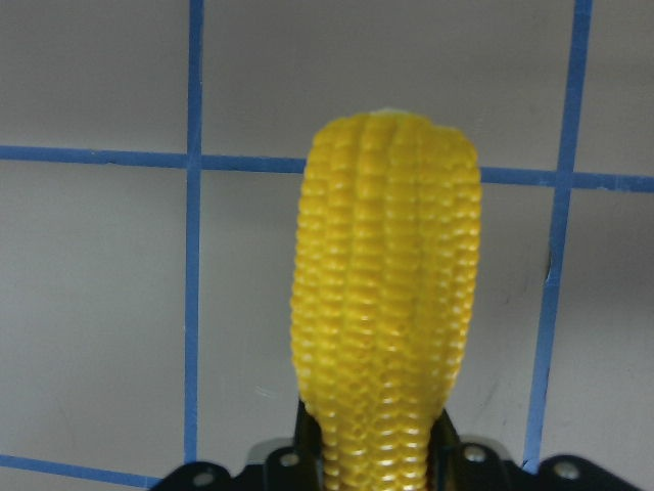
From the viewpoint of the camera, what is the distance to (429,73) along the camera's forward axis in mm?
293

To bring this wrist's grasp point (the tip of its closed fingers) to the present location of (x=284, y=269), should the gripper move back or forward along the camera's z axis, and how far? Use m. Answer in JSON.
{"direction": "forward", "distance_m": 0.160}

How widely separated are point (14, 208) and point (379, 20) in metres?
0.285

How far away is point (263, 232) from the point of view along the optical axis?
1.046 feet

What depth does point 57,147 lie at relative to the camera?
33.0 cm

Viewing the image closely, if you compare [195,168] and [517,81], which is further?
[195,168]

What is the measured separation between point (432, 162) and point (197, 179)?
0.234 meters

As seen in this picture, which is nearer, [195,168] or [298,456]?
[298,456]

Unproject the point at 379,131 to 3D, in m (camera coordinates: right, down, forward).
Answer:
(0.012, -0.029, 0.120)

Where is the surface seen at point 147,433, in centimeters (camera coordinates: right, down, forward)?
(-13.6, 13.9, 34.9)

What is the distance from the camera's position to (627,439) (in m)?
0.306

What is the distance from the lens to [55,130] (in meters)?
0.328

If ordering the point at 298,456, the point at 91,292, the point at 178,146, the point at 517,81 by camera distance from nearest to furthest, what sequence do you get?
1. the point at 298,456
2. the point at 517,81
3. the point at 178,146
4. the point at 91,292

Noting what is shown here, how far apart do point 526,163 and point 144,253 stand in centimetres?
26.1

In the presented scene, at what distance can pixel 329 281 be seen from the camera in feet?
0.398

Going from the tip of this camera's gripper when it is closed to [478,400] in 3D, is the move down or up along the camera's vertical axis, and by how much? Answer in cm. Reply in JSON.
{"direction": "down", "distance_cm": 4.5}

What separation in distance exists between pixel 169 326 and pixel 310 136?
16.7 cm

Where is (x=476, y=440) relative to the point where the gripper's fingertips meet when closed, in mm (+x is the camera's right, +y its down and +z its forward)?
(86, 73, 158)

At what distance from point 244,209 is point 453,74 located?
159 mm

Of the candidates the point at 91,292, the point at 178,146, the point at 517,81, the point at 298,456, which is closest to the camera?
the point at 298,456

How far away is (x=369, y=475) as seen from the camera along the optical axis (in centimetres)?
12.5

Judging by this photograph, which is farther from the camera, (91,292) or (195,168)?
(91,292)

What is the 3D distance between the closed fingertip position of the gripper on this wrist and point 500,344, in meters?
0.178

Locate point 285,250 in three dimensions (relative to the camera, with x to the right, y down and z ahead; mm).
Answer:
(-31, 4, 318)

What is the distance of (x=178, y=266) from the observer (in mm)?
330

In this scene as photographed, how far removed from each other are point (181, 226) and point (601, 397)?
30.0 cm

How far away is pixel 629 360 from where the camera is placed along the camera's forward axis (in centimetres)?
30.0
